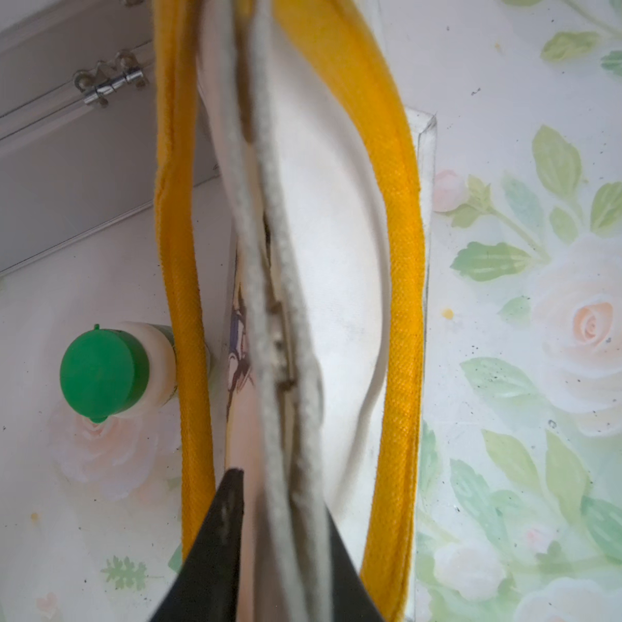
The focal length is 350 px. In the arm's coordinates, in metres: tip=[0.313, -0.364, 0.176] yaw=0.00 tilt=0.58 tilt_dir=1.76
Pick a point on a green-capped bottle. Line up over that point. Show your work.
Green-capped bottle: pixel (101, 371)
Going straight down, the gripper lands at: (298, 398)
Error right in the picture ≈ -0.091 m
Error up in the picture ≈ 0.027 m
Picture right, in the arm's axes = (cos(yaw), sin(yaw)) = (cos(0.00), sin(0.00)) = (1.000, 0.000)
Picture up, in the arm's axes = (-sin(yaw), cos(yaw)) = (0.000, 1.000)
Move = error right × picture right + error up × picture up = -0.091 × (1.000, 0.000) + 0.027 × (0.000, 1.000) = (-0.091, 0.027) m
Target = tip + move = (0.313, -0.364) + (-0.091, 0.027) = (0.222, -0.337) m
Length of the move = √((-0.091)² + 0.027²) = 0.095 m
Lined up before the move (within 0.02 m)? 0.095 ≥ 0.02, so no
